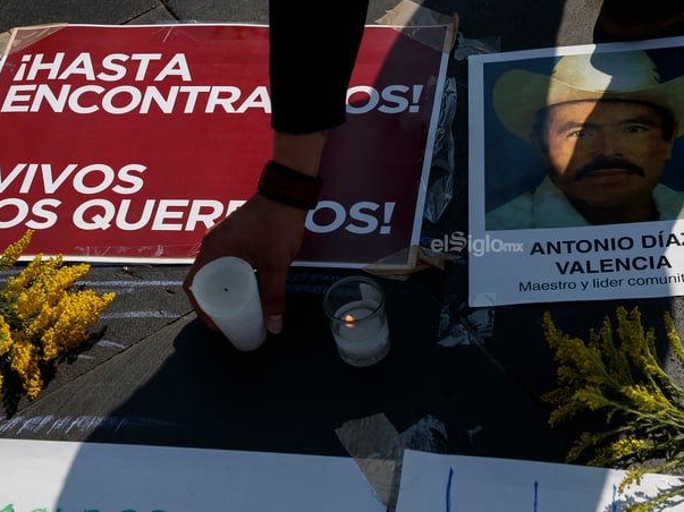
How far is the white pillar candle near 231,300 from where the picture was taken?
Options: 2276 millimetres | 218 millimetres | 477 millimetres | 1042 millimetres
1042 millimetres
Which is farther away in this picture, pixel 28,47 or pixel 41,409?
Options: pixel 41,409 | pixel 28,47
pixel 28,47
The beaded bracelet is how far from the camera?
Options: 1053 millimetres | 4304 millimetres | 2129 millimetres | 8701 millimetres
1053 millimetres
